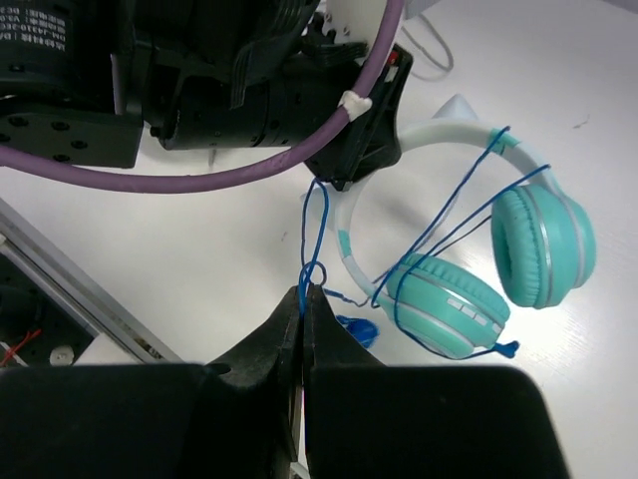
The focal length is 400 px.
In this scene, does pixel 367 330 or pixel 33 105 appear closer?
pixel 33 105

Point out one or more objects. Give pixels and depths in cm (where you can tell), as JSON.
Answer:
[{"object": "headphones", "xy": [449, 299], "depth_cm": 27.1}, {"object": "thin blue cable", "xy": [317, 225]}]

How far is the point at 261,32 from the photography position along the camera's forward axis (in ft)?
0.495

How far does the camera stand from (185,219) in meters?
0.506

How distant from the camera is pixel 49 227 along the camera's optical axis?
1.730ft

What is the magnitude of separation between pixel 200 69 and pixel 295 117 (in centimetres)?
6.9

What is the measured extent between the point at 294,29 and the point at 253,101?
0.053 m

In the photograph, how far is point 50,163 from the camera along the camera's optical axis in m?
0.158

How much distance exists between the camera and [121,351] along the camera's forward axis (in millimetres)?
464

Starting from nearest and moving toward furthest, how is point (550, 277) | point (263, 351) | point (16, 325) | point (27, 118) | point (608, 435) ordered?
point (263, 351), point (27, 118), point (550, 277), point (608, 435), point (16, 325)

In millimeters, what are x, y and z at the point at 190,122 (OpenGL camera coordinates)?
(-62, 57, -187)

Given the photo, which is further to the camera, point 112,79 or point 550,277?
point 550,277

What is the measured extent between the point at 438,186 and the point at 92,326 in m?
0.454

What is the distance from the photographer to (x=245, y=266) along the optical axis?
0.478 m

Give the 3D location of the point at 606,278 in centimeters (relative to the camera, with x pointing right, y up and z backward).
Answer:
(31.1, -3.9, -42.4)

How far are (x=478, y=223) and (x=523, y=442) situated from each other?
462mm

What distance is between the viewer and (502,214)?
0.284m

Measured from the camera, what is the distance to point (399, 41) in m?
0.541
